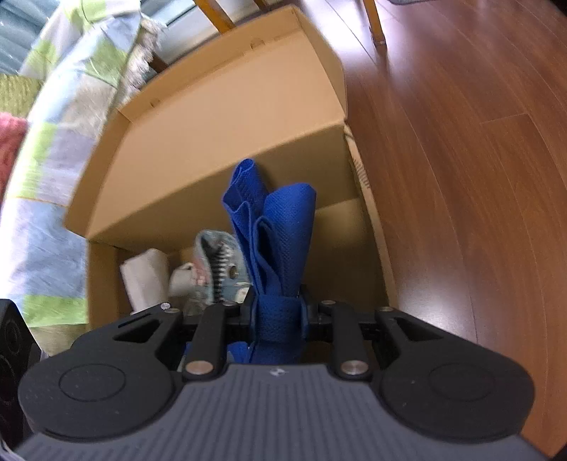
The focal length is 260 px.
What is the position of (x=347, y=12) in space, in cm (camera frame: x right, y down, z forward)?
(23.6, -74.9, 65.6)

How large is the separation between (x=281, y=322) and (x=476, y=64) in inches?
29.67

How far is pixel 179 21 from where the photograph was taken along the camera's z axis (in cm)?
95.3

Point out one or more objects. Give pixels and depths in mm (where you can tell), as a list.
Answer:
- bag (273, 220)
- wood floor (460, 124): 421 mm

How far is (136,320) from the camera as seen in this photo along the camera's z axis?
0.244 ft

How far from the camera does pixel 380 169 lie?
1.548 feet

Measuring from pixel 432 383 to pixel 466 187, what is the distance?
0.477 metres

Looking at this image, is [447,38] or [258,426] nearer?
[258,426]

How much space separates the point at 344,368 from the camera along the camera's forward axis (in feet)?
0.187

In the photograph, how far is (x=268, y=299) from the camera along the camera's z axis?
10.6 cm

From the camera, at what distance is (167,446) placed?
0.032 meters

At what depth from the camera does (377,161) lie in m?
0.478

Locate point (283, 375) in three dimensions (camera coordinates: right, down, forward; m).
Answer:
(0.001, 0.034, 0.056)

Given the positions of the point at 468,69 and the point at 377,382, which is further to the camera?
the point at 468,69

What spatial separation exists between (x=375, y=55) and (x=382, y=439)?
0.762 meters

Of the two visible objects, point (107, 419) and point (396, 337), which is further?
point (396, 337)

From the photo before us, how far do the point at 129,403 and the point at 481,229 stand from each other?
501 millimetres

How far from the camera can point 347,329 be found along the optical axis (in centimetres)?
7.6
